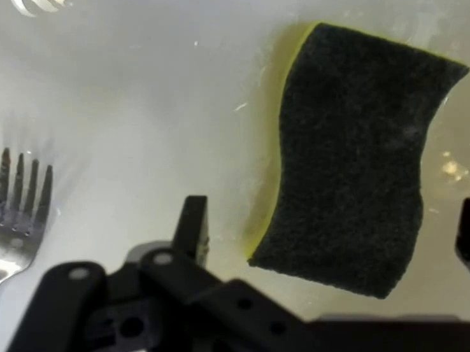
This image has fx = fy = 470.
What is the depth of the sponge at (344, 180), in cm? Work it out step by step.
Physical size ≈ 11.6 cm
Edges: (314, 280), (387, 40)
Size in pixels = sqrt((387 - 314)^2 + (280 - 40)^2) = 251 px
Depth = focal length * physical size / size in pixels = 470 * 11.6 / 251 = 21.7 cm
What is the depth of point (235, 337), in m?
0.084
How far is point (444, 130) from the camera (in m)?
0.229
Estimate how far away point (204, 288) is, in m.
0.098
